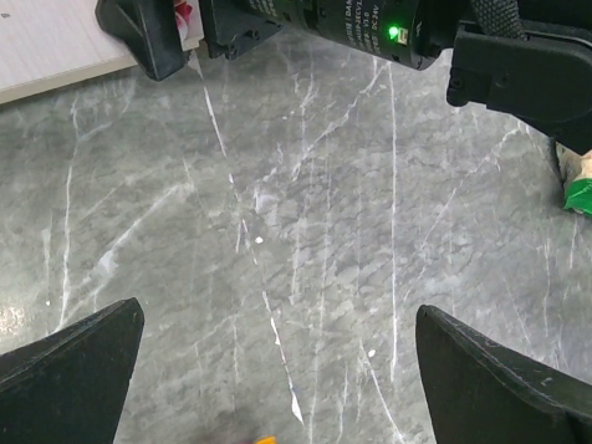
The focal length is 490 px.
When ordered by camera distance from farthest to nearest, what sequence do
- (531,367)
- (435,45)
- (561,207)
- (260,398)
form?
(561,207) → (260,398) → (435,45) → (531,367)

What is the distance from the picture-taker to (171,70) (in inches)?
11.05

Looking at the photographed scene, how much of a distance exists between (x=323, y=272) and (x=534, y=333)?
0.899 feet

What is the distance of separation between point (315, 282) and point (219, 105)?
0.571 feet

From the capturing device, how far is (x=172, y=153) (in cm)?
39.4

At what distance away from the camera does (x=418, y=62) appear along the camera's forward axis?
222 mm

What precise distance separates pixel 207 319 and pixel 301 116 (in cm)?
21.0

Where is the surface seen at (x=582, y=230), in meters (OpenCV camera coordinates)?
(0.370, 0.011, 0.624)

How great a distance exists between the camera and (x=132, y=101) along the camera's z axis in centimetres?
39.0

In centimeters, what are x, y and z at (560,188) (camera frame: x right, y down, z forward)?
(33.9, -4.3, 62.4)

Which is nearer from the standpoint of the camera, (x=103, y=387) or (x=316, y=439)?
(x=103, y=387)

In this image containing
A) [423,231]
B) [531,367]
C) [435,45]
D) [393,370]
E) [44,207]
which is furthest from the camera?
[423,231]

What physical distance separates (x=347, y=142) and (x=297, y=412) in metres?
0.255

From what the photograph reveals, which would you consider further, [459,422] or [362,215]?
[362,215]

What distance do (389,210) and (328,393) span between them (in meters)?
0.187

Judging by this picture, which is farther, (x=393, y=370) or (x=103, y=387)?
(x=393, y=370)

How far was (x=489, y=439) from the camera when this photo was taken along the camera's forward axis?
0.088m

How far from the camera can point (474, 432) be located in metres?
0.096

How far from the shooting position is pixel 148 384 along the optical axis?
13.24 inches

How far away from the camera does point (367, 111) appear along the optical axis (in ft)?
1.653

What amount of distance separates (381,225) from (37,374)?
1.330 feet

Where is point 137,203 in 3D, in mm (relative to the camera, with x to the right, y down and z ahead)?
(-120, -14, 370)

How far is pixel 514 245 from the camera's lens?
0.554 m
